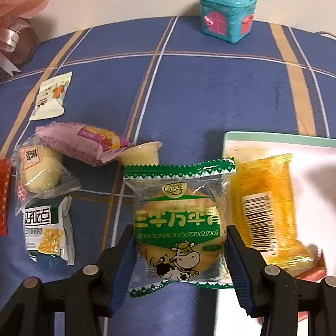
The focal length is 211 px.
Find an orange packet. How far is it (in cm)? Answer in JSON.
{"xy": [271, 207], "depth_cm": 14.1}
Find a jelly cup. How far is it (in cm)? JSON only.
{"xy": [141, 154], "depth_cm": 18.5}
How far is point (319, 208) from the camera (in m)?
0.179
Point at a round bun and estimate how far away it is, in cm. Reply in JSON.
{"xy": [39, 169], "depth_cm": 18.0}
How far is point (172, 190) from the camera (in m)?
0.109
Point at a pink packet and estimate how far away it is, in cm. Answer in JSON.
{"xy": [79, 144], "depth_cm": 18.4}
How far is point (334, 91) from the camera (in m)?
0.234
